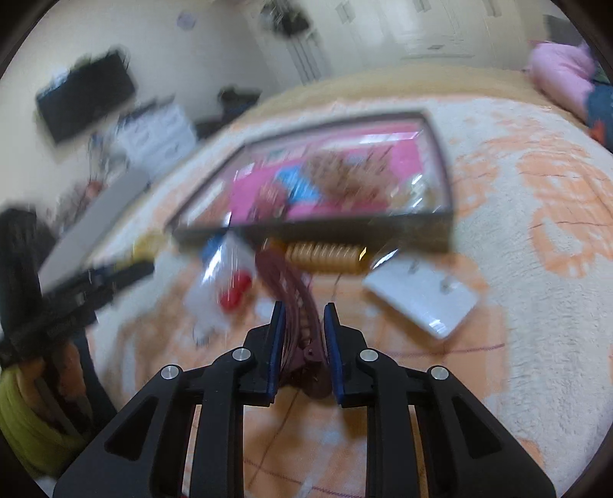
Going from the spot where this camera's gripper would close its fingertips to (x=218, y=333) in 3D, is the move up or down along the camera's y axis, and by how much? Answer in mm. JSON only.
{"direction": "down", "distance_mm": 26}

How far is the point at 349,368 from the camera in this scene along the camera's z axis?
0.074 m

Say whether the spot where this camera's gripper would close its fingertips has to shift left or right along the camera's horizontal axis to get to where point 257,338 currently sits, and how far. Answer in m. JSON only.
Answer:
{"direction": "left", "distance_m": 0.020}

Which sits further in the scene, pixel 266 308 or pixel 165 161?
pixel 165 161

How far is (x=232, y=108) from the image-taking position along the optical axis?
6.608ft

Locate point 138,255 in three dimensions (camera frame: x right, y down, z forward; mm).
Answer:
(-136, 3, 158)

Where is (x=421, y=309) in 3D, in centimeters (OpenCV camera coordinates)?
(6.3, 3.1, 11.2)

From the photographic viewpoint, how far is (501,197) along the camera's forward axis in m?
0.151

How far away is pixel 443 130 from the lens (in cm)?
26.1

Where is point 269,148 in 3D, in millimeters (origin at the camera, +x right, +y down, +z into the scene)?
(-59, -180, 377)

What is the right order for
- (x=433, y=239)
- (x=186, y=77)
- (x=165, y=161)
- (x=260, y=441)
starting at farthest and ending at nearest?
(x=186, y=77)
(x=165, y=161)
(x=433, y=239)
(x=260, y=441)

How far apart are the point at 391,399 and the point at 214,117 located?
8.538 ft

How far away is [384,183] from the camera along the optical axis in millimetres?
184

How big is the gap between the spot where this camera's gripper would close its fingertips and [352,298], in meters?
0.037

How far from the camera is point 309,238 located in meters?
0.176

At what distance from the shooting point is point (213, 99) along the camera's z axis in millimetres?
1946

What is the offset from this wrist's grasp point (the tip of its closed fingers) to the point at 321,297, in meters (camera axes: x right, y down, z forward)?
(0.010, -0.005, 0.029)

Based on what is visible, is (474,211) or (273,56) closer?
(474,211)

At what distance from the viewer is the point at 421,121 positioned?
256mm

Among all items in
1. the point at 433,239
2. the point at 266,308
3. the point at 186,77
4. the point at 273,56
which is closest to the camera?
the point at 433,239

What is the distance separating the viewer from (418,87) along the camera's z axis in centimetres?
50.6

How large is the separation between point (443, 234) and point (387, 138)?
0.215 metres

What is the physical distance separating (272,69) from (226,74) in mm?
979

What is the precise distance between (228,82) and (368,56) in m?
1.571

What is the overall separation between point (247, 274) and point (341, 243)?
0.243ft

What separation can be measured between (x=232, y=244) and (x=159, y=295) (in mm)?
124

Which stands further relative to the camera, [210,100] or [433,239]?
[210,100]
